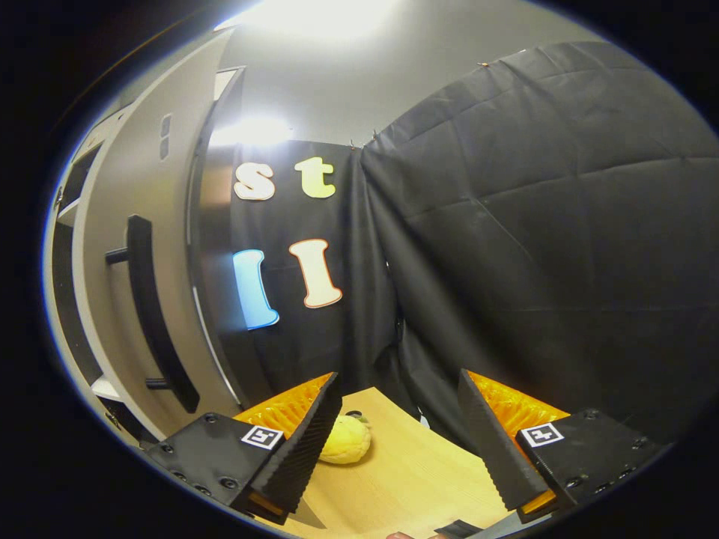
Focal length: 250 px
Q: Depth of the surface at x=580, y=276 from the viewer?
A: Around 40.3cm.
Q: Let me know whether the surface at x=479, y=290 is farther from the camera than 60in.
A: no
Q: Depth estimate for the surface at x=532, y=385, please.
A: Looks like 51.3cm.
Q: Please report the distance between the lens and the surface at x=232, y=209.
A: 80.4cm, roughly.
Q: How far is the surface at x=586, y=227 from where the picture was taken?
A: Somewhere near 37.3cm.
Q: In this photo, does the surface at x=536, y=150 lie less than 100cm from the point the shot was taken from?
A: yes
